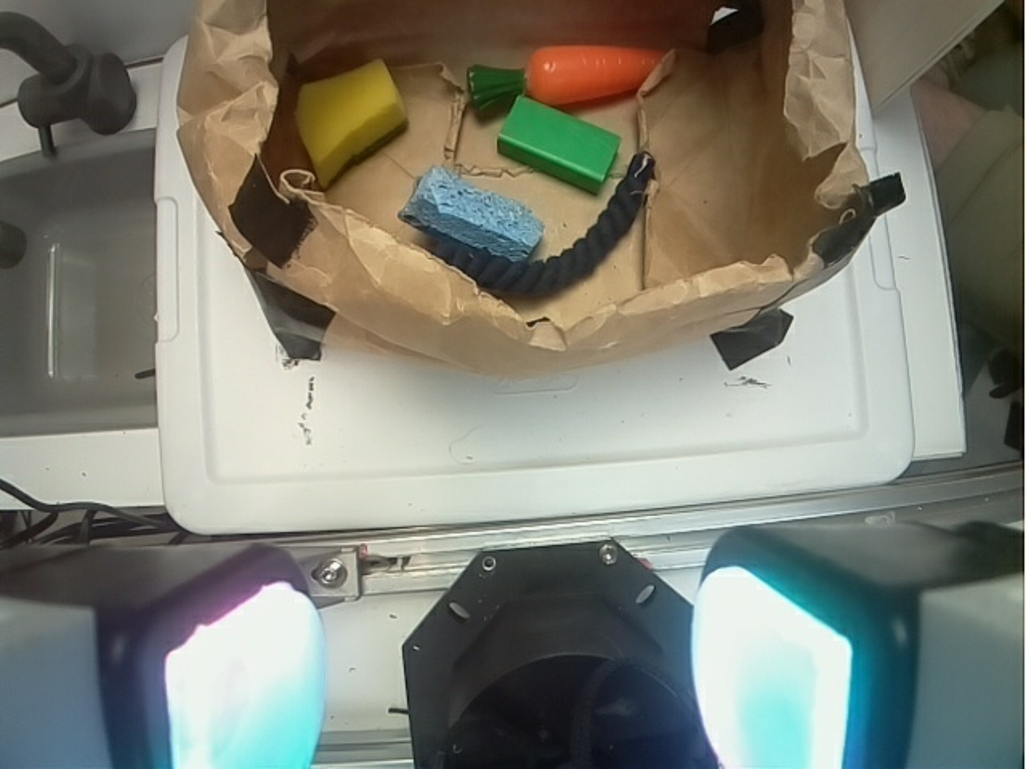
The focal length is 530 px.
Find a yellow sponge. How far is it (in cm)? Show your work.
Location: (350, 111)
Endpoints: (303, 141), (401, 101)
Size in the image = sqrt((401 - 303)^2 + (141 - 101)^2) = 106 px
Actual size: about 5.4 cm
Depth = focal length * actual size / size in the image = 530 * 5.4 / 106 = 27.0 cm
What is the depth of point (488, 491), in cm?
27.9
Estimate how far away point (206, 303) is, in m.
0.29
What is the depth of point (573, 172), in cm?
27.9
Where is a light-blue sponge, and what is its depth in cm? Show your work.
Location: (472, 217)
Endpoints: (414, 191), (534, 246)
Size in the image = sqrt((534 - 414)^2 + (246 - 191)^2) = 132 px
Actual size: about 6.4 cm
Depth = focal length * actual size / size in the image = 530 * 6.4 / 132 = 25.7 cm
